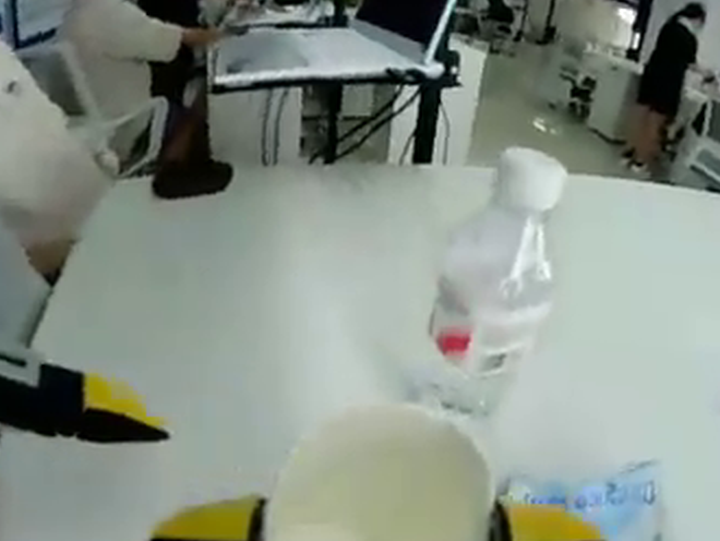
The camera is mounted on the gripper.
Q1. the bottle at (494, 282), width
A1. I'd estimate 57 mm.

Q2. how far away is the bottle at (494, 282) from the camera in this shot
A2. The bottle at (494, 282) sits about 211 mm away.

